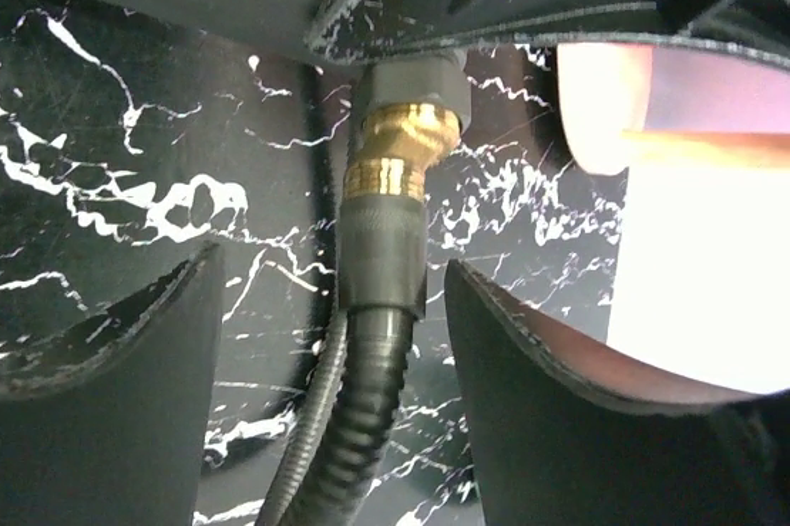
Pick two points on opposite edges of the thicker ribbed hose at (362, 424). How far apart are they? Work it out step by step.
Real size ≈ 1.2 cm
Opposite edges: (332, 414), (388, 433)
Size in the image = sqrt((388 - 332)^2 + (433 - 414)^2) = 59 px
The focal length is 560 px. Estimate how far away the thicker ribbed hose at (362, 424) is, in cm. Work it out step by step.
Distance = focal length * real size / size in the image = 560 * 1.2 / 59 = 11.4 cm
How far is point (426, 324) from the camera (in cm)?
33.5
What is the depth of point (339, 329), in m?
0.275
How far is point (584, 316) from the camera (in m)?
0.532
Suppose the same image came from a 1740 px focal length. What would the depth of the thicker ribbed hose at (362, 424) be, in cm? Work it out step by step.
Distance = focal length * real size / size in the image = 1740 * 1.2 / 59 = 35.4 cm
